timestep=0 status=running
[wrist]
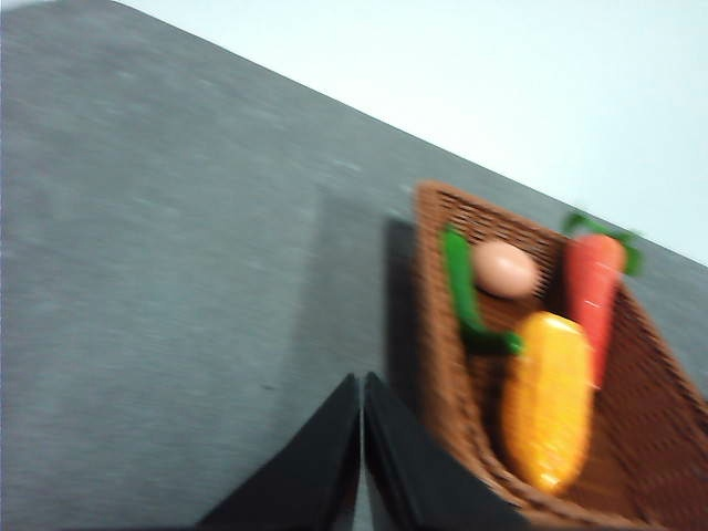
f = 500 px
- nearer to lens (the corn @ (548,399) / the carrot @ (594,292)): The corn.
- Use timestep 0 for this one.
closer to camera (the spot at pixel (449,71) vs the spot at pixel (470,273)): The spot at pixel (470,273).
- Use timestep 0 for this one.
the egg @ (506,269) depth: 16 inches.
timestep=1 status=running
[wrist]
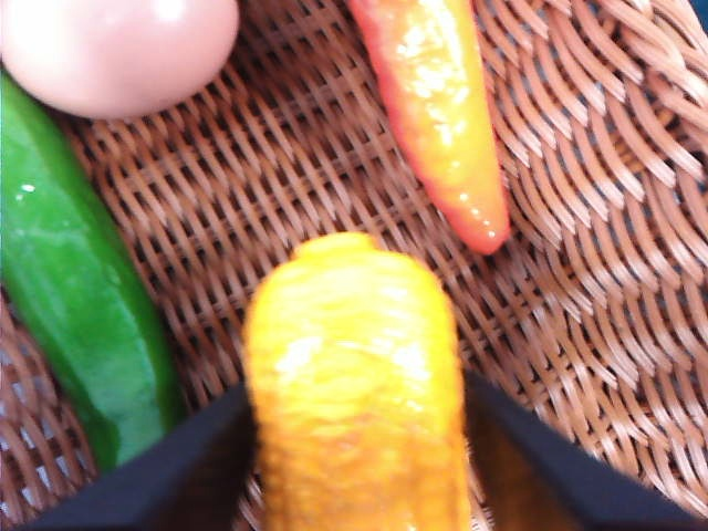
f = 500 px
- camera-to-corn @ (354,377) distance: 4 inches.
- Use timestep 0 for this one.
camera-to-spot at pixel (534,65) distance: 26 inches.
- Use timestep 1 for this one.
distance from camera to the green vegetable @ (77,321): 5 inches.
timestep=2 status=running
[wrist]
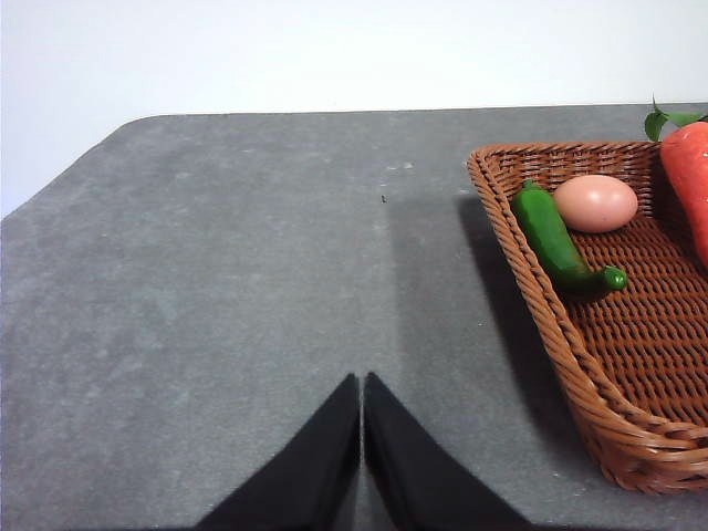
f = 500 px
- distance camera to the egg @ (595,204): 14 inches.
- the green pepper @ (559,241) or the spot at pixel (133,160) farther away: The spot at pixel (133,160).
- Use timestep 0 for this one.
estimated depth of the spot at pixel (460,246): 15 inches.
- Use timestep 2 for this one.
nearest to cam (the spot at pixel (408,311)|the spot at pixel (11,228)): The spot at pixel (408,311).
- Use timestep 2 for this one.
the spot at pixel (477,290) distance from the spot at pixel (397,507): 11 inches.
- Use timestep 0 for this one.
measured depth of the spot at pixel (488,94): 27 inches.
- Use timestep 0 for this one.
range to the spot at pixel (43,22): 19 inches.
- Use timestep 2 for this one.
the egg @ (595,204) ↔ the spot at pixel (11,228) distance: 19 inches.
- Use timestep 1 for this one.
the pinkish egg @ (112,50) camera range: 5 inches.
